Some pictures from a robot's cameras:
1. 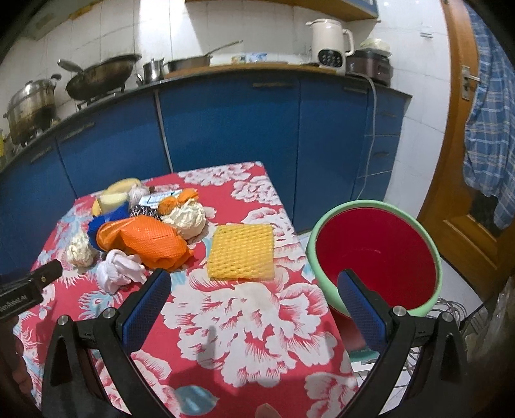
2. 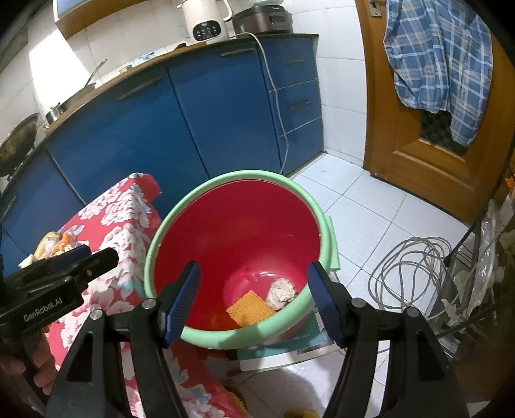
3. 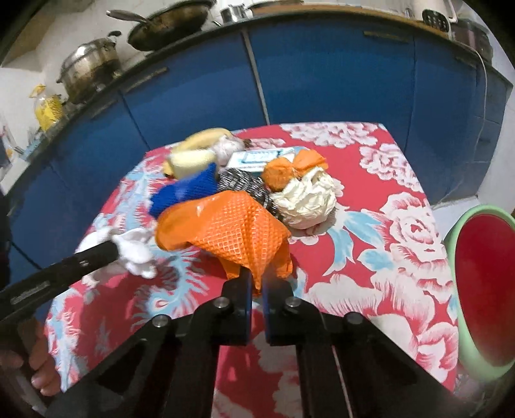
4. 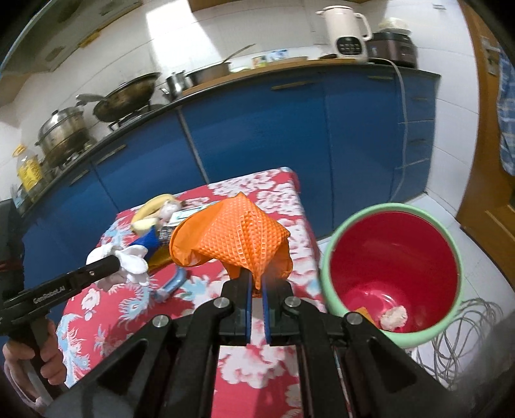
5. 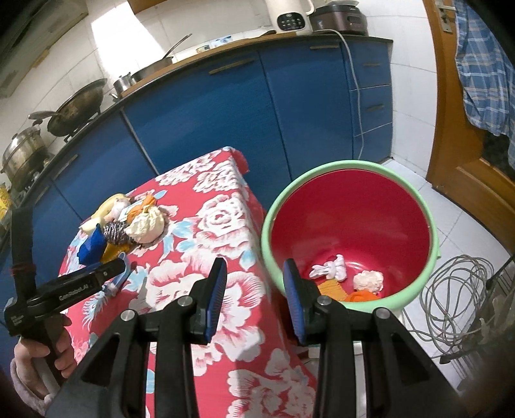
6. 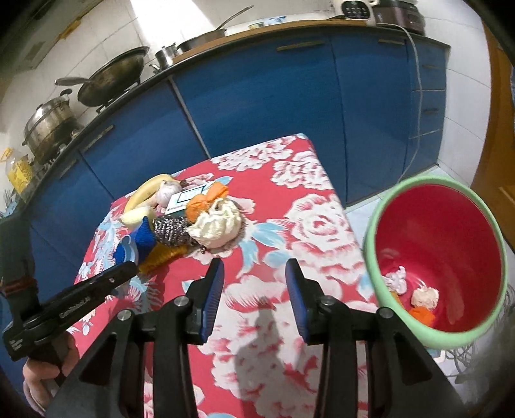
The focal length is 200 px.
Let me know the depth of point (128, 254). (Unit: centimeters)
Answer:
~19.2 centimetres
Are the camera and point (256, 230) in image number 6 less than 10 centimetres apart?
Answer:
No
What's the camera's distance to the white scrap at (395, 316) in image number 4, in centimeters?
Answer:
~31.4 centimetres
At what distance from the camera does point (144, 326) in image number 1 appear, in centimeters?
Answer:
~6.9 centimetres
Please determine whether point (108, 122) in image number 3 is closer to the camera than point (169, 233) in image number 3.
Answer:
No
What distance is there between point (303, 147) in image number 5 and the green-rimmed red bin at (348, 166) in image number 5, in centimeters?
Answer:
~51.1 centimetres
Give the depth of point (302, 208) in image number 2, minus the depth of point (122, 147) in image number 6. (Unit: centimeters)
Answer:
-21.2 centimetres
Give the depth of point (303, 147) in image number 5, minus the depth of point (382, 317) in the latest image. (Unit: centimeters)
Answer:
71.2 centimetres
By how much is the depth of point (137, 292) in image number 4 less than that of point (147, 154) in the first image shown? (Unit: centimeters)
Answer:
25.4 centimetres
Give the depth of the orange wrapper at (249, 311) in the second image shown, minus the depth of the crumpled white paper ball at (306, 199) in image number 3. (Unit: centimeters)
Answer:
22.3 centimetres
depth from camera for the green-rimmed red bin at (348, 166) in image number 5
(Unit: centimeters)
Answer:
~30.1 centimetres
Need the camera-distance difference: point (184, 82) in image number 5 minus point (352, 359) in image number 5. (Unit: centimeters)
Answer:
~42.8 centimetres
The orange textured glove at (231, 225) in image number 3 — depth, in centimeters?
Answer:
~12.1 centimetres
